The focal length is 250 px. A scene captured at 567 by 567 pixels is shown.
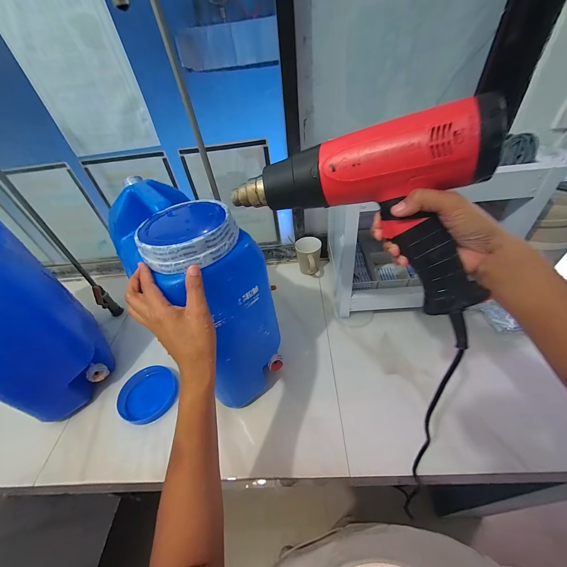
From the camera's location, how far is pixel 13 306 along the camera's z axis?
441 mm

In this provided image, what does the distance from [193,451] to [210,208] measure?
0.290m

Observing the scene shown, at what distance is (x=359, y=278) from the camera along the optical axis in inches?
27.21

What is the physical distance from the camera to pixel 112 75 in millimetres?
543

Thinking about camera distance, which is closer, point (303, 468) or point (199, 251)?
point (199, 251)

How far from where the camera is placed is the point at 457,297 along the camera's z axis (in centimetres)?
25.3

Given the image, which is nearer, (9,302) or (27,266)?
(9,302)

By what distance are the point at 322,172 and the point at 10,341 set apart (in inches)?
23.75

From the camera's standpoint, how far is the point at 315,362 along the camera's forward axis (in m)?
0.602

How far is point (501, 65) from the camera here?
54.3 centimetres

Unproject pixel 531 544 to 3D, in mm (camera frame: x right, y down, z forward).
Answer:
(943, 990, 966)

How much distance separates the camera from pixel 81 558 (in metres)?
0.722

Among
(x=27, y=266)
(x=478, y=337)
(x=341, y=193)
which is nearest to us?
(x=341, y=193)

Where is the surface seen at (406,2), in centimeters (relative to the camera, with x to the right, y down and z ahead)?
(24.4, -55.5, 50.3)

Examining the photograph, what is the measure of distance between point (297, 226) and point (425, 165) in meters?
0.580

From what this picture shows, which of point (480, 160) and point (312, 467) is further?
point (312, 467)

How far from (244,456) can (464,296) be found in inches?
18.22

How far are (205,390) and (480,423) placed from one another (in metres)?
0.500

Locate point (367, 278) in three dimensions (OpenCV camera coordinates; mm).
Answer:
(228, -14, 686)

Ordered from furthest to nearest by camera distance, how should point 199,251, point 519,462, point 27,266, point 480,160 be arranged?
point 27,266
point 519,462
point 199,251
point 480,160

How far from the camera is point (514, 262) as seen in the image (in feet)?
0.758

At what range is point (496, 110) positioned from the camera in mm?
191

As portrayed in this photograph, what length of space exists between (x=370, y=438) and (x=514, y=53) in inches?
32.88
